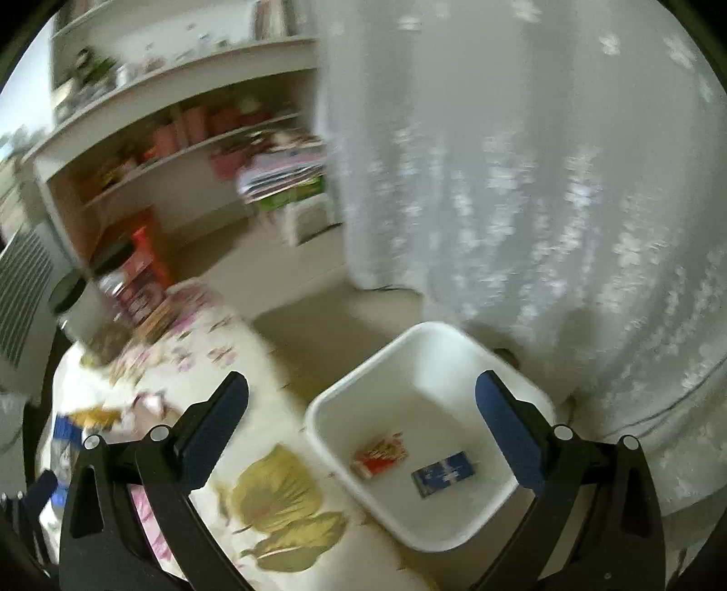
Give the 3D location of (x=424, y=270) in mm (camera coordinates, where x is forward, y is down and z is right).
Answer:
(661, -64, 145)

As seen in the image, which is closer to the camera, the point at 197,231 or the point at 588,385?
the point at 588,385

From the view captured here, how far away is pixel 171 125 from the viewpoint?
0.689 m

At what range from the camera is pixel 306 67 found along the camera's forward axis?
660 millimetres

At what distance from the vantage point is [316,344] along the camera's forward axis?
0.674 m

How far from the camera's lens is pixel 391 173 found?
20.94 inches

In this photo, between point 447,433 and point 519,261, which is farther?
point 447,433

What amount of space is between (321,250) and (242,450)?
0.777 m

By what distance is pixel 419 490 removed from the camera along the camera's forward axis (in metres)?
0.384

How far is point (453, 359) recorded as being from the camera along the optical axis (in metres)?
0.365

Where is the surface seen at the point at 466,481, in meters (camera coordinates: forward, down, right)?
(0.378, 0.313, 0.174)

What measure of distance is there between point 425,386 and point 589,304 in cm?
28.9

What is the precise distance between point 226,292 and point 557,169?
36.89 inches

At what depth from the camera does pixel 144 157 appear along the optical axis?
2.311 ft

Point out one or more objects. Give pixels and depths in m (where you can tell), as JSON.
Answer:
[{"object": "white bin", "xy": [454, 536]}, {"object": "red carton", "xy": [379, 454], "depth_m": 0.431}, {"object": "blue biscuit box", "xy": [443, 473], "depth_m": 0.393}]

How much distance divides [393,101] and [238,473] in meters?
0.613

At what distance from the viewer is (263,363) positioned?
33.7 cm
